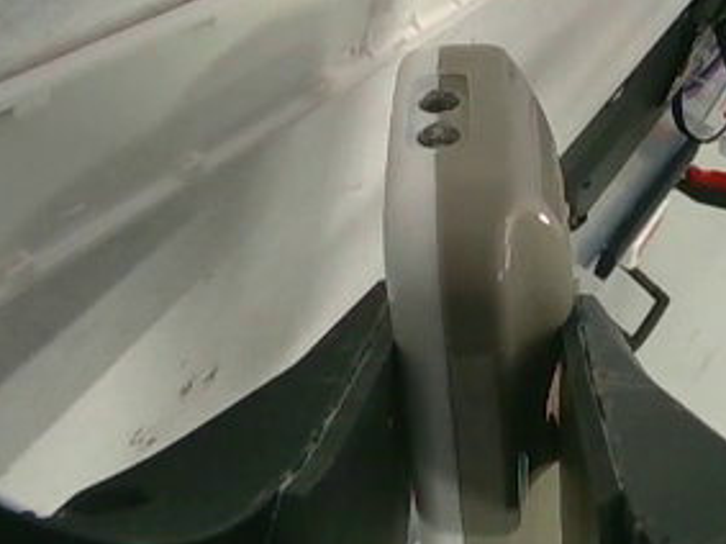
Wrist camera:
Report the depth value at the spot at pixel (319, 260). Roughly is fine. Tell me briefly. The range from the camera to the spot at pixel (319, 260) is 21 centimeters.
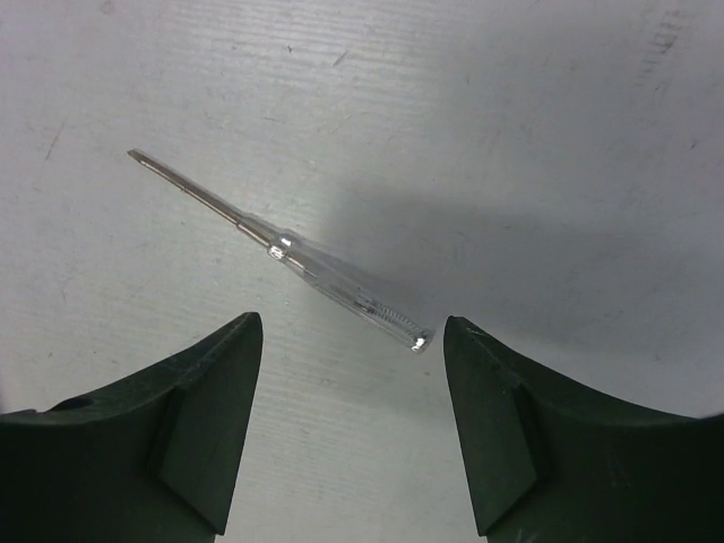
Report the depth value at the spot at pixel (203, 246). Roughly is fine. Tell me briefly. The range from the camera to the spot at pixel (203, 246) is 18 centimeters.
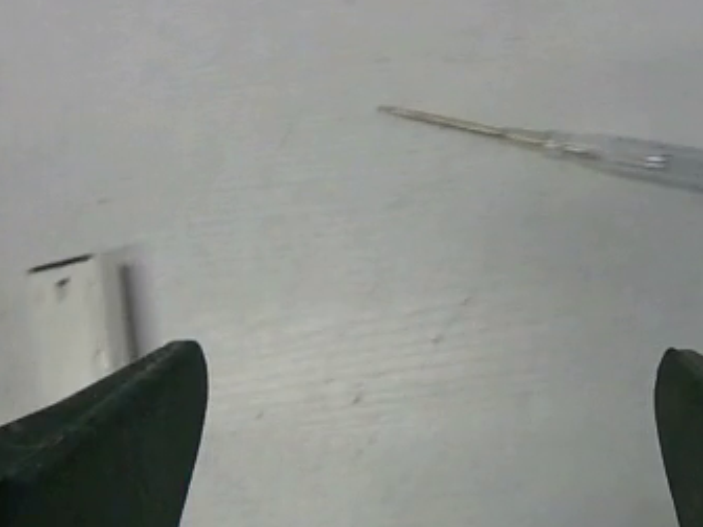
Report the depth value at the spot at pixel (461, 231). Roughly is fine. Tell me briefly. The range from the camera to the spot at pixel (461, 231) is 30 centimeters.
